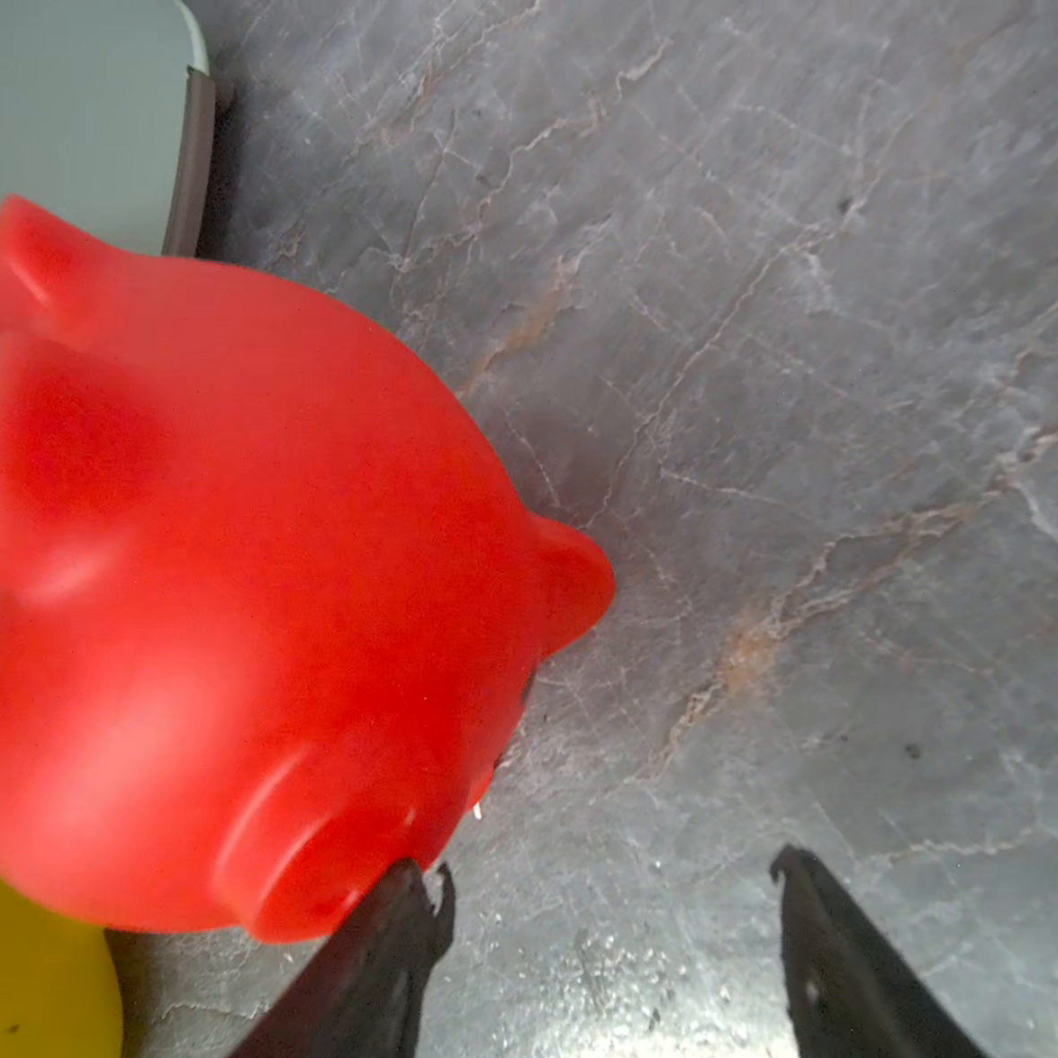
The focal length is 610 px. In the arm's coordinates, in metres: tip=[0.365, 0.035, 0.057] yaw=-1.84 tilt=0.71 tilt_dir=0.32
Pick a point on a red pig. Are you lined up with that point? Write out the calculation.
Red pig: pixel (222, 609)
Going straight down, the gripper lands at: (696, 795)
Error right in the image ≈ -0.033 m
Error up in the image ≈ 0.040 m
Image right, in the arm's axes = (cos(yaw), sin(yaw)) = (cos(-1.84), sin(-1.84)) = (-0.266, -0.964)
Image up, in the arm's axes = (-sin(yaw), cos(yaw)) = (0.964, -0.266)
Move = error right · image right + error up · image up = -0.033 · (-0.266, -0.964) + 0.040 · (0.964, -0.266) = (0.047, 0.021) m
Goal = tip + move = (0.365, 0.035) + (0.047, 0.021) = (0.412, 0.056) m
Length of the move = √(0.047² + 0.021²) = 0.051 m
Lined up (within 0.02 m)? 0.051 ≥ 0.02, so no
